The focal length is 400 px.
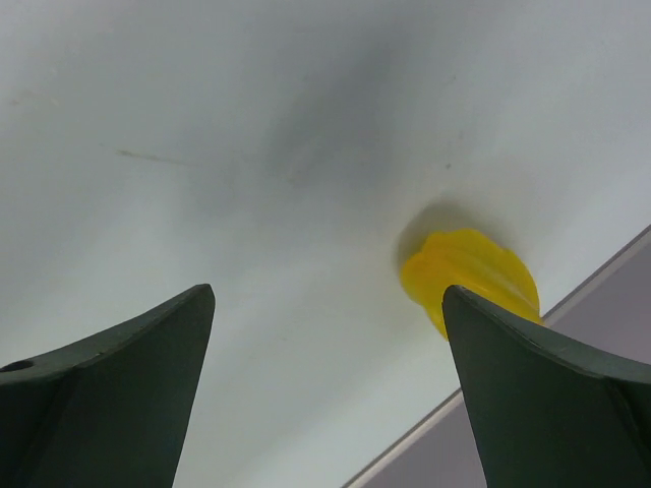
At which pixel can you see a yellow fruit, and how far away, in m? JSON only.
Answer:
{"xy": [468, 272], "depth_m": 0.235}

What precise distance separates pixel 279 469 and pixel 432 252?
19.6 centimetres

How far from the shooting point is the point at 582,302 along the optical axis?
1.110ft

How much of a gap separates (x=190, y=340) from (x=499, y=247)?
0.635 feet

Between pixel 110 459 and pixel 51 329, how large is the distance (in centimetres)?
15.2

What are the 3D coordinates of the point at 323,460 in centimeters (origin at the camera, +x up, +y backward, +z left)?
(-16.5, -30.4, 0.1)

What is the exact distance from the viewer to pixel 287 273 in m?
0.228

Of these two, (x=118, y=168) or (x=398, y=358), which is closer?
(x=118, y=168)

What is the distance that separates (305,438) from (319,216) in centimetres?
17.1

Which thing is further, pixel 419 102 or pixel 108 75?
pixel 419 102

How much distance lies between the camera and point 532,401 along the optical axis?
0.277ft

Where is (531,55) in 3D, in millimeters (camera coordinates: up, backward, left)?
(104, -220, -114)

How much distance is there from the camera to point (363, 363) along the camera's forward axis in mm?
275

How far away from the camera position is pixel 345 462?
0.314m

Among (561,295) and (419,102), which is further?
(561,295)

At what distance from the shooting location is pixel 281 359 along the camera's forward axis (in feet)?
0.825

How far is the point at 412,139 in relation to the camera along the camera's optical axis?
0.721ft

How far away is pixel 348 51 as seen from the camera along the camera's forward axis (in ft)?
0.627
